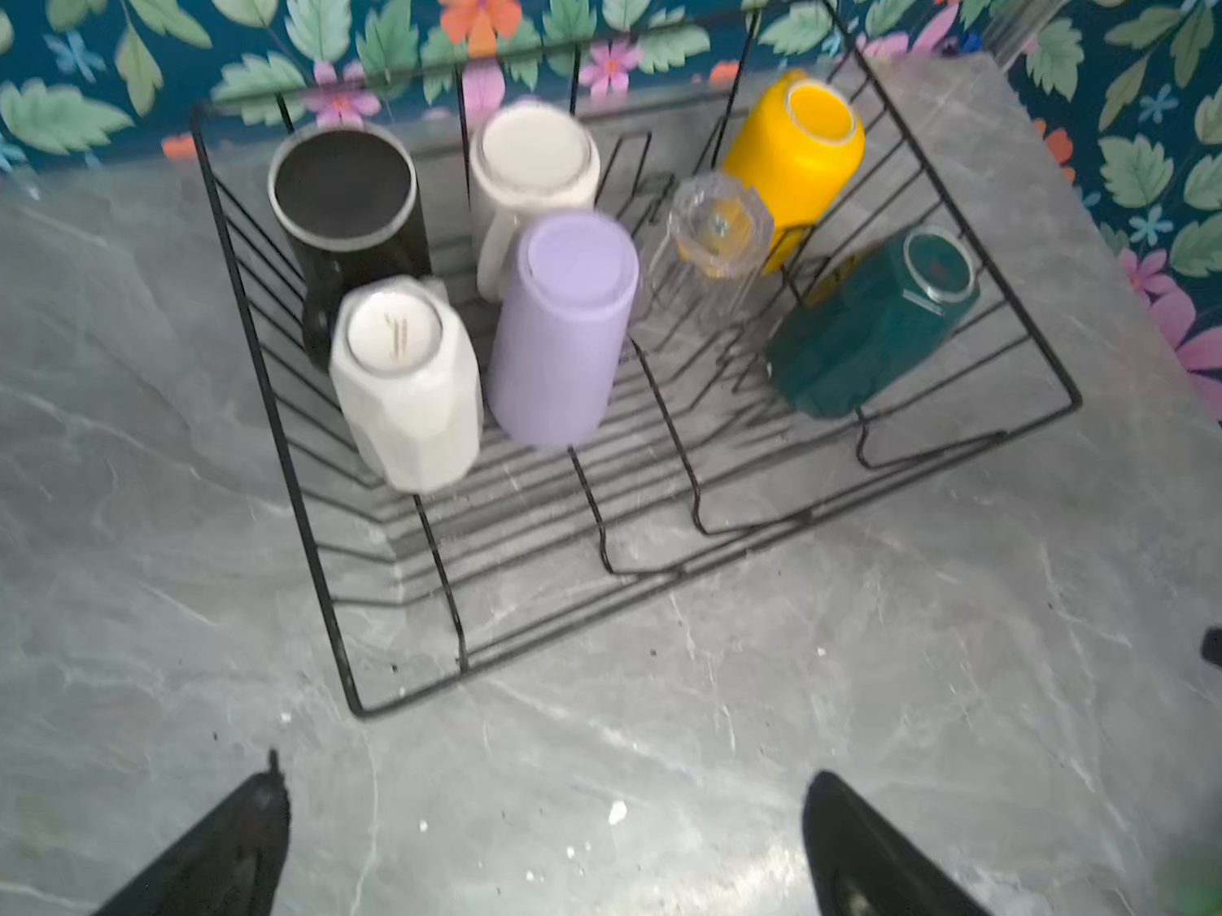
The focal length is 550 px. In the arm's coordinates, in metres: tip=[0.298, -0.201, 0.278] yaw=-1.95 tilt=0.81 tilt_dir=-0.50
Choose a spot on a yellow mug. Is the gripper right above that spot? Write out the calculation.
Yellow mug: at (799, 150)
Going straight down, the gripper lands at: (490, 728)
Error right in the picture ≈ 0.180 m
Error up in the picture ≈ 0.319 m
Picture right, in the arm's axes = (cos(yaw), sin(yaw)) = (cos(-1.95), sin(-1.95)) = (-0.370, -0.929)
Picture up, in the arm's axes = (-sin(yaw), cos(yaw)) = (0.929, -0.370)
Move = error right × picture right + error up × picture up = 0.180 × (-0.370, -0.929) + 0.319 × (0.929, -0.370) = (0.230, -0.285) m
Goal = tip + move = (0.298, -0.201) + (0.230, -0.285) = (0.528, -0.486) m
Distance to move = √(0.230² + (-0.285)²) = 0.366 m
Lined up (within 0.02 m)? 0.366 ≥ 0.02, so no
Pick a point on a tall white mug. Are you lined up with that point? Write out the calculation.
Tall white mug: at (533, 147)
Going straight down, the gripper lands at: (490, 728)
Error right in the picture ≈ 0.013 m
Error up in the picture ≈ 0.315 m
Picture right, in the arm's axes = (cos(yaw), sin(yaw)) = (cos(-1.95), sin(-1.95)) = (-0.370, -0.929)
Picture up, in the arm's axes = (-sin(yaw), cos(yaw)) = (0.929, -0.370)
Move = error right × picture right + error up × picture up = 0.013 × (-0.370, -0.929) + 0.315 × (0.929, -0.370) = (0.288, -0.129) m
Goal = tip + move = (0.298, -0.201) + (0.288, -0.129) = (0.586, -0.330) m
Distance to move = √(0.288² + (-0.129)²) = 0.316 m
Lined up (within 0.02 m)? 0.316 ≥ 0.02, so no
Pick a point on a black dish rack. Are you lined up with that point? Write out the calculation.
Black dish rack: at (701, 476)
Going straight down, the gripper lands at: (490, 728)
Error right in the picture ≈ 0.153 m
Error up in the picture ≈ 0.162 m
Picture right, in the arm's axes = (cos(yaw), sin(yaw)) = (cos(-1.95), sin(-1.95)) = (-0.370, -0.929)
Picture up, in the arm's axes = (-sin(yaw), cos(yaw)) = (0.929, -0.370)
Move = error right × picture right + error up × picture up = 0.153 × (-0.370, -0.929) + 0.162 × (0.929, -0.370) = (0.094, -0.202) m
Goal = tip + move = (0.298, -0.201) + (0.094, -0.202) = (0.392, -0.403) m
Distance to move = √(0.094² + (-0.202)²) = 0.223 m
Lined up (within 0.02 m)? 0.223 ≥ 0.02, so no
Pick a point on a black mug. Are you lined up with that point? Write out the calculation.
Black mug: at (343, 171)
Going straight down, the gripper lands at: (490, 728)
Error right in the picture ≈ -0.092 m
Error up in the picture ≈ 0.273 m
Picture right, in the arm's axes = (cos(yaw), sin(yaw)) = (cos(-1.95), sin(-1.95)) = (-0.370, -0.929)
Picture up, in the arm's axes = (-sin(yaw), cos(yaw)) = (0.929, -0.370)
Move = error right × picture right + error up × picture up = -0.092 × (-0.370, -0.929) + 0.273 × (0.929, -0.370) = (0.288, -0.016) m
Goal = tip + move = (0.298, -0.201) + (0.288, -0.016) = (0.586, -0.217) m
Distance to move = √(0.288² + (-0.016)²) = 0.288 m
Lined up (within 0.02 m)? 0.288 ≥ 0.02, so no
